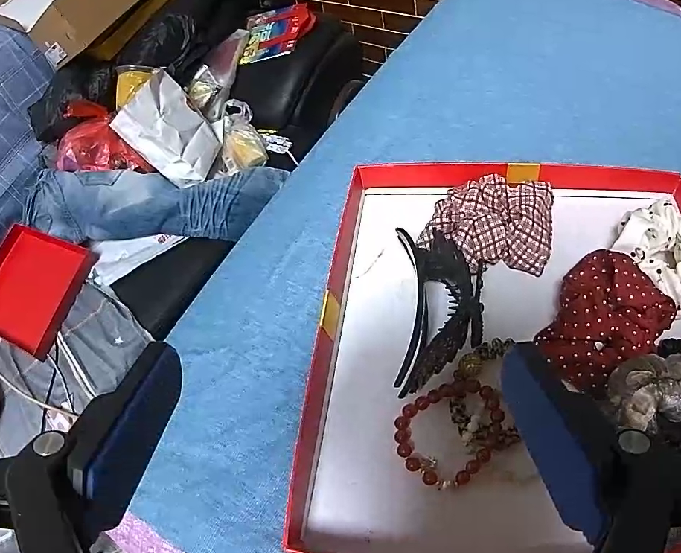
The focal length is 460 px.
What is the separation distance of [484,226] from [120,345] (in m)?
0.667

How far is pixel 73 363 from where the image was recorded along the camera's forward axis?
0.706 meters

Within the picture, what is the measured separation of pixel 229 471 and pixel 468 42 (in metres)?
0.503

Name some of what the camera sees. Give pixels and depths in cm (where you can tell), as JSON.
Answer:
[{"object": "small red box", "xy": [31, 288], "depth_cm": 75.9}, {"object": "red tray", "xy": [340, 277], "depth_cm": 29.2}, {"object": "red bead bracelet", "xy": [440, 440]}, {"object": "red dotted scrunchie", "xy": [608, 314], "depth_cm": 22.3}, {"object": "checked scrunchie", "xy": [504, 217], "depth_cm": 28.9}]

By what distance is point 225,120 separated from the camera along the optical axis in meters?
0.928

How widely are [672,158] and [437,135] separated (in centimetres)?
22.8

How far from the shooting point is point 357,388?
0.264m

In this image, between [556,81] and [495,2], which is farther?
[495,2]

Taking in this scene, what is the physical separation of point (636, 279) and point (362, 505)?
0.203 m

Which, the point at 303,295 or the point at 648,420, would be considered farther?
the point at 303,295

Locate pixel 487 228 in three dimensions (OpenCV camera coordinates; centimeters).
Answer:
(9.4, -3.0, 28.1)

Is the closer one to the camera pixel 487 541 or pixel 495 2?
pixel 487 541

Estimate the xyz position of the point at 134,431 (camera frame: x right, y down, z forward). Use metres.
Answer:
(-0.042, 0.033, 0.084)

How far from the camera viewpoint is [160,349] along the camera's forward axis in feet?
0.336

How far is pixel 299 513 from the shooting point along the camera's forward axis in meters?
0.216

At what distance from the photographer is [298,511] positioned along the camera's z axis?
21.5 centimetres

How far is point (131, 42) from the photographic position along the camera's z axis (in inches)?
32.46

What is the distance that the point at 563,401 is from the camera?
8.7 centimetres
